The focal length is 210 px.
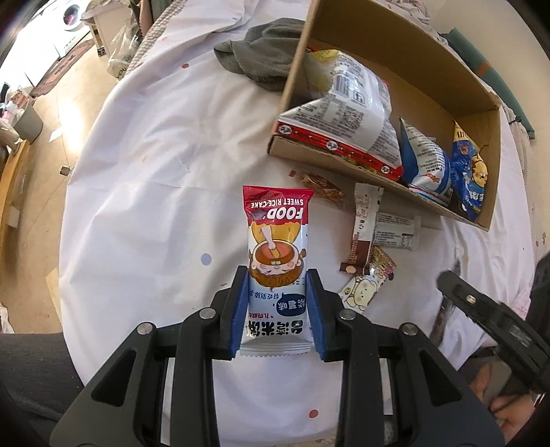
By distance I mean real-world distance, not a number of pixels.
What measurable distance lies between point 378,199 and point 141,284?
23.4cm

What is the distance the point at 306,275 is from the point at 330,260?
0.303 ft

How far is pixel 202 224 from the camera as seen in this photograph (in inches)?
7.01

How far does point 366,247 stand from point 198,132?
20.8 cm

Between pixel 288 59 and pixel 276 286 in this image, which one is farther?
pixel 288 59

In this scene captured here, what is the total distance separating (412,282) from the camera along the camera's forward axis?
0.687 feet

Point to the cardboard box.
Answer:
[426,62]

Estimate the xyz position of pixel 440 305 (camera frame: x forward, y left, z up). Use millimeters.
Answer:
(206, -224, -116)

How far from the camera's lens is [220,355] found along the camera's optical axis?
0.203 feet

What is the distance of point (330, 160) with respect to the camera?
14.3 cm

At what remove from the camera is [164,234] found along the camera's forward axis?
0.17m

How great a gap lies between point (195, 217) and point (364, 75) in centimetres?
17.8

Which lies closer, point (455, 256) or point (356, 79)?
point (356, 79)

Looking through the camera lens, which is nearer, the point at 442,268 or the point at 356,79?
the point at 356,79

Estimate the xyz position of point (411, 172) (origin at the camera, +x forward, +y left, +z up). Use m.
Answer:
(0.206, -0.158, 0.056)

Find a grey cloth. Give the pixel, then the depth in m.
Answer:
(261, 58), 0.212 m

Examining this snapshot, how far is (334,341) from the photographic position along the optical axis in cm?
6.5

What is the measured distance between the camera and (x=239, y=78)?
0.23 m

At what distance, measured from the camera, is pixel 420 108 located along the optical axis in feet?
0.72
